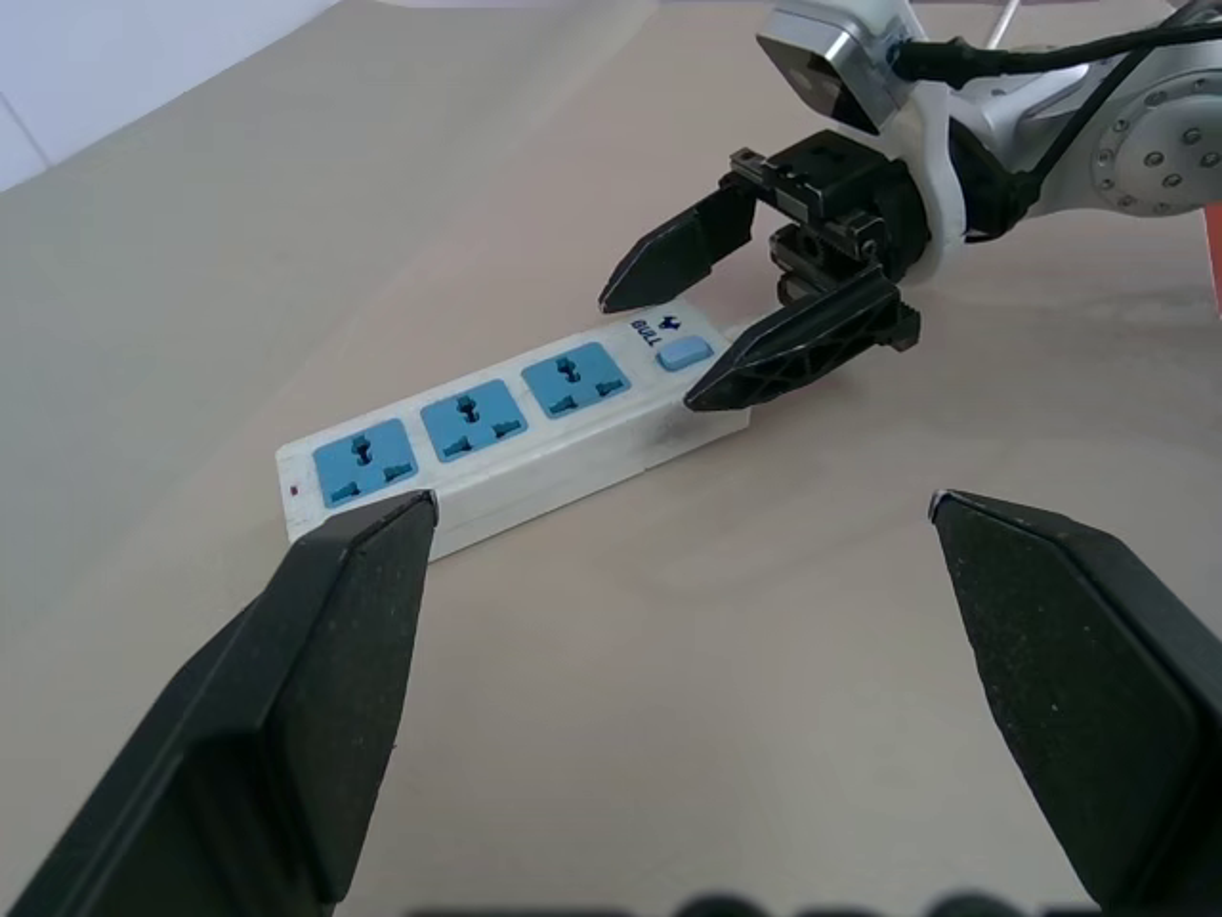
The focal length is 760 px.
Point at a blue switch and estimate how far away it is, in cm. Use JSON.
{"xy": [682, 350], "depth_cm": 29.3}
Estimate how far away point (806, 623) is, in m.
0.247
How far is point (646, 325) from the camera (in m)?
0.312
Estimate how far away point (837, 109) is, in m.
0.250
